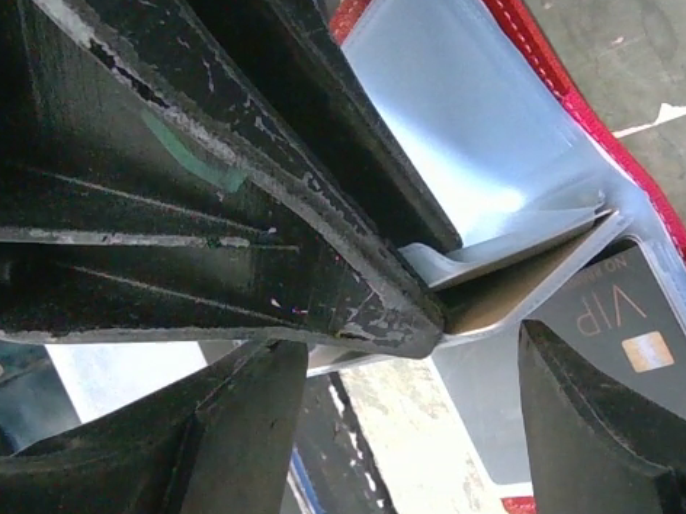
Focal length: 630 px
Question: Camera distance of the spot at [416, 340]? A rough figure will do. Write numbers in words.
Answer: twelve centimetres

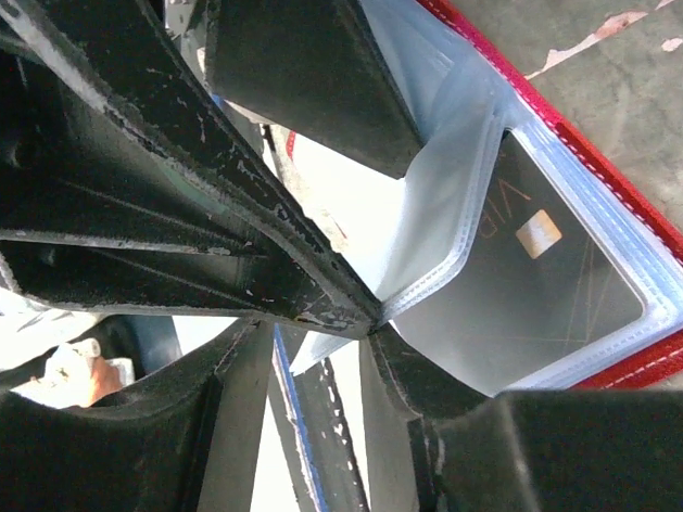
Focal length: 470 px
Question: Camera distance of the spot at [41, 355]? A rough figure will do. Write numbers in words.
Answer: eighty-nine centimetres

